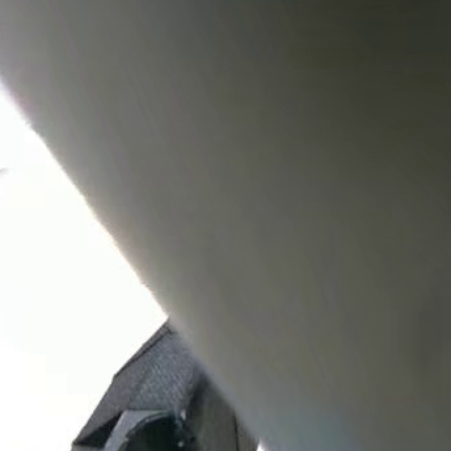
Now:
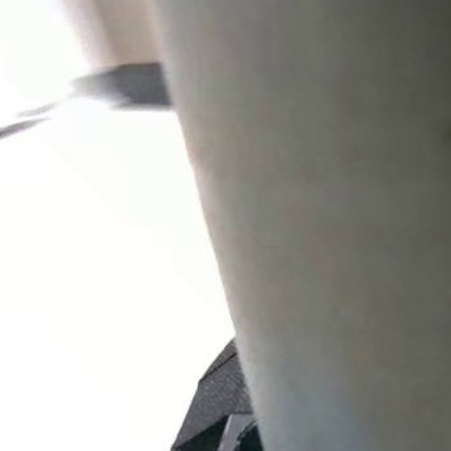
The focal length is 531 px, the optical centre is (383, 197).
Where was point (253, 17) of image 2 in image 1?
out of view
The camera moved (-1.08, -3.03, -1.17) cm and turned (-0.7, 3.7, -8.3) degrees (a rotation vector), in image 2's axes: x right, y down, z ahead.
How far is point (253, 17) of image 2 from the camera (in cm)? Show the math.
Match in image 1: out of view, so can't triangulate
Depth by eye ~ 4.5 cm
